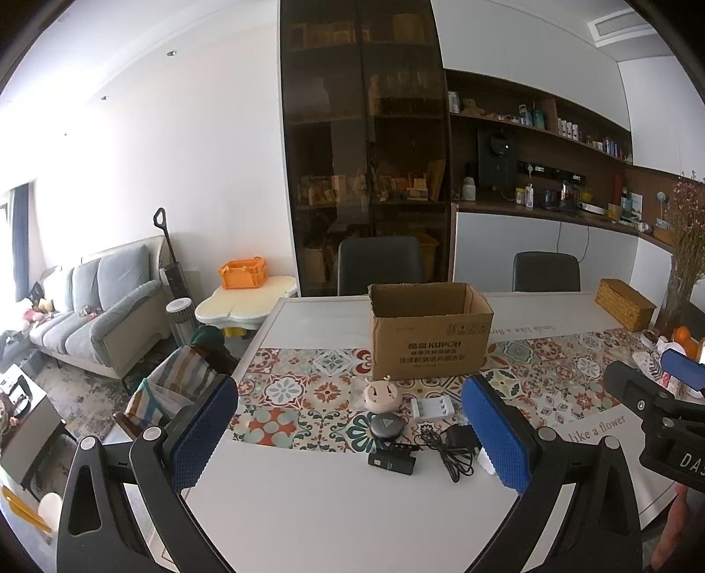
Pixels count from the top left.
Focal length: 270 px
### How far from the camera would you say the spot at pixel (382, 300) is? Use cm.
61.5 cm

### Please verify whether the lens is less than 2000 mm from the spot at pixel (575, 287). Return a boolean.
true

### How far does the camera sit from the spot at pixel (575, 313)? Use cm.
68.8 cm

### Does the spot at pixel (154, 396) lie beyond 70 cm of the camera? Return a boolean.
false

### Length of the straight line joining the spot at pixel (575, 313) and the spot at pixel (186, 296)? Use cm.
226.9 cm

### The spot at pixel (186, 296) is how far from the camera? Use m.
1.768 m

